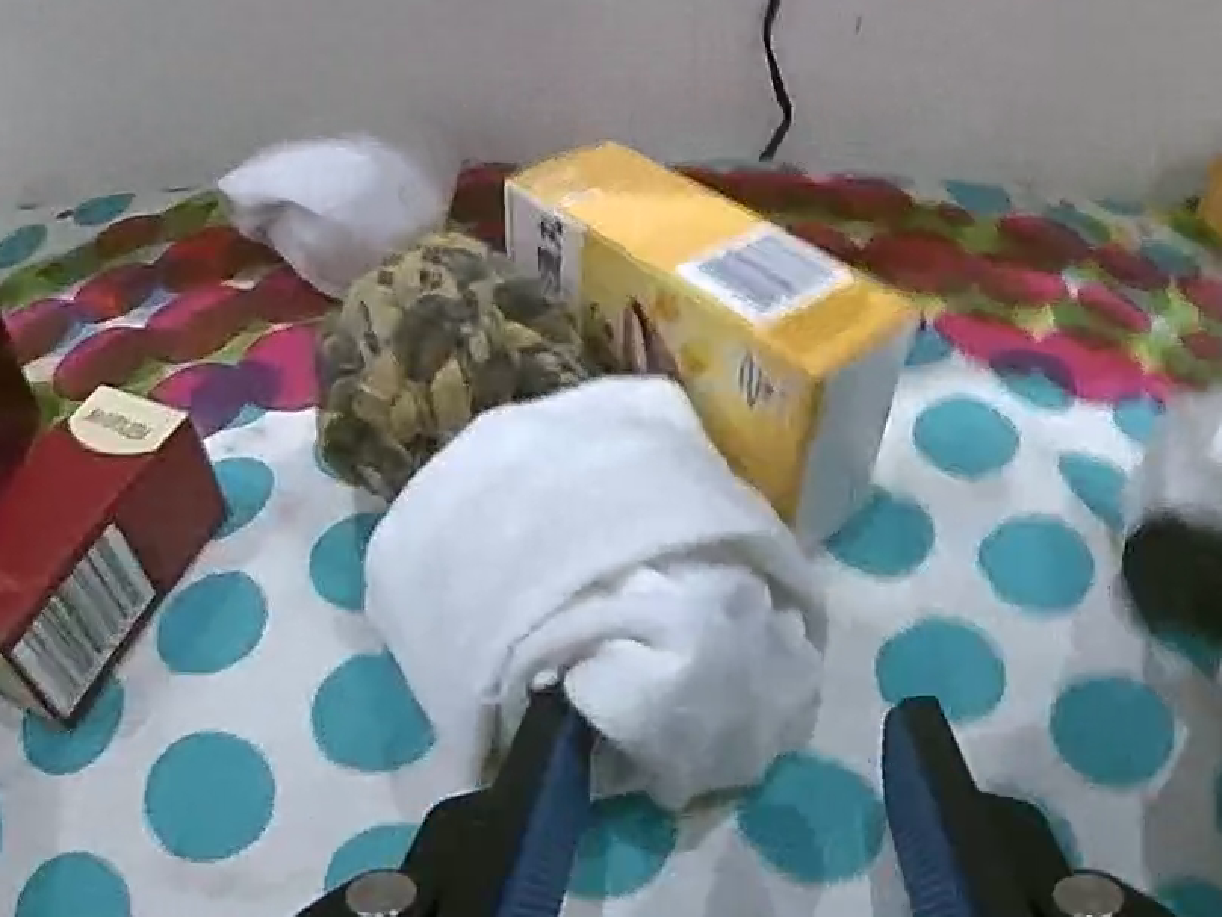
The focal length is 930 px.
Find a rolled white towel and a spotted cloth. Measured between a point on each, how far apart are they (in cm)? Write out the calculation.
Rolled white towel: pixel (595, 572), depth ~ 12.1 cm
Spotted cloth: pixel (235, 786), depth ~ 13.5 cm
Difference across the image ~ 7.8 cm
Depth difference = 13.5 - 12.1 = 1.4 cm
Straight-line distance = sqrt(difference across the image**2 + depth difference**2) = sqrt(7.8**2 + 1.4**2) = 7.9 cm
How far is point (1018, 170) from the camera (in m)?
0.32
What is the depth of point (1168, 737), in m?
0.16
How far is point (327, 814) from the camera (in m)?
0.13
